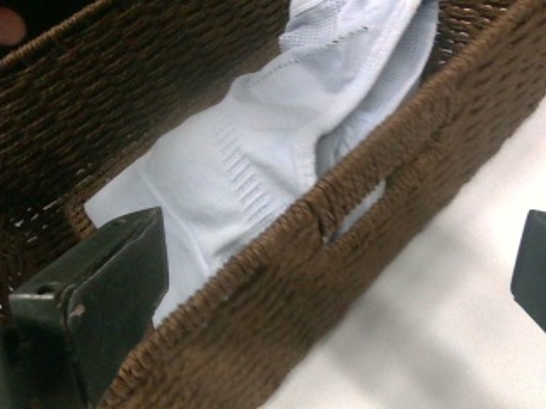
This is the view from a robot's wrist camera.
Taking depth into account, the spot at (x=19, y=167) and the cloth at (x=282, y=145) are 226 mm apart.
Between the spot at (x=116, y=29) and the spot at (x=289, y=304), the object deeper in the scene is the spot at (x=116, y=29).
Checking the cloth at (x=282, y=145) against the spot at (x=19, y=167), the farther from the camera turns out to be the spot at (x=19, y=167).
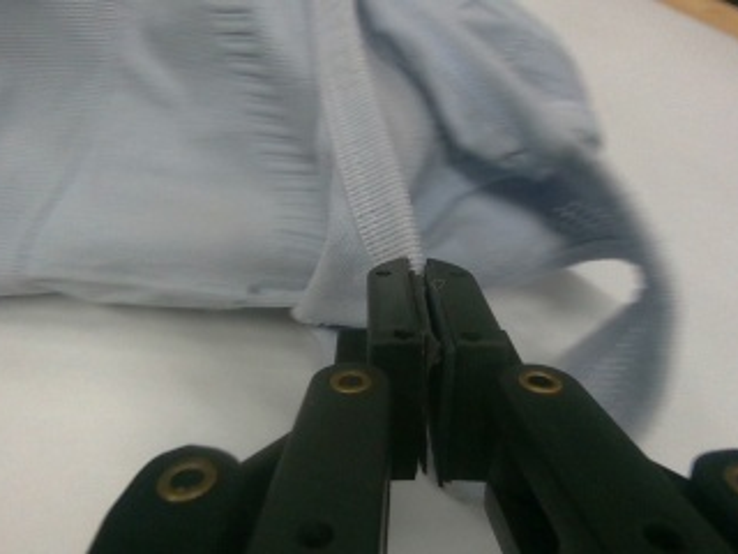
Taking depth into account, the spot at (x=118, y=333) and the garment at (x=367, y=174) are 114 mm apart.
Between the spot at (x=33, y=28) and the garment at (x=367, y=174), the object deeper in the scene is the spot at (x=33, y=28).
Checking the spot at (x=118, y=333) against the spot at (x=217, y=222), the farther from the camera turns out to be the spot at (x=118, y=333).
